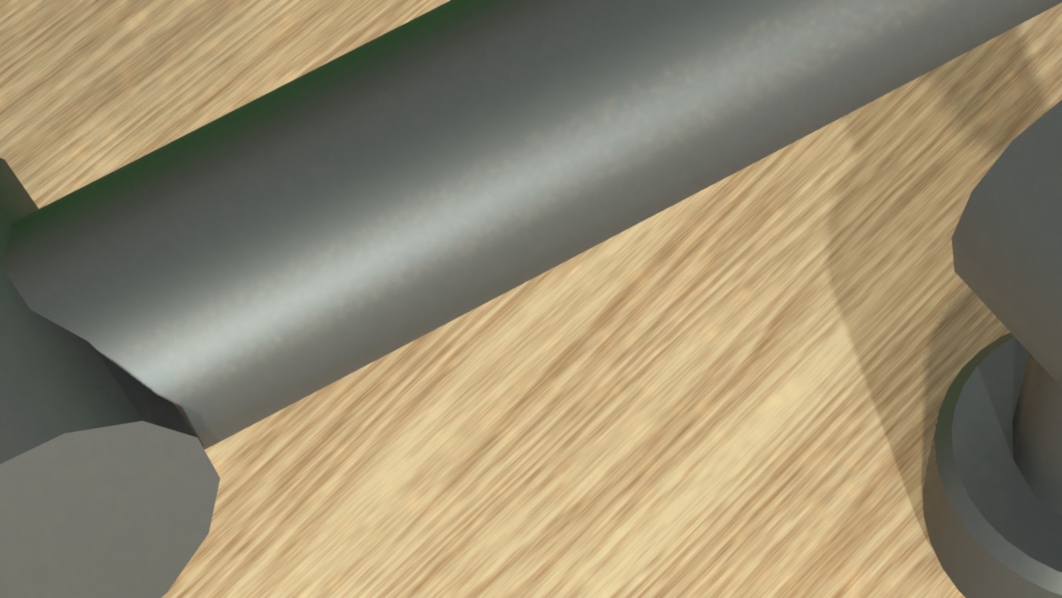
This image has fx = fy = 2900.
Query: What's the depth to point (x=643, y=228) (millimeters)? Roughly is fine.
Result: Approximately 860 mm.
Query: What's the depth to point (x=664, y=23) (millimeters)? Roughly is fine.
Result: Approximately 539 mm.
Query: What's the depth to point (x=584, y=218) (millimeters)? Roughly is fine.
Result: Approximately 546 mm.
Query: What's the depth to point (x=1038, y=577) (millimeters)? Roughly is fine.
Result: Approximately 749 mm.
Query: What's the depth to point (x=483, y=577) (millimeters)? Roughly is fine.
Result: Approximately 785 mm.
Query: What's the depth to point (x=1013, y=113) (millimeters)? Roughly is fine.
Result: Approximately 889 mm.
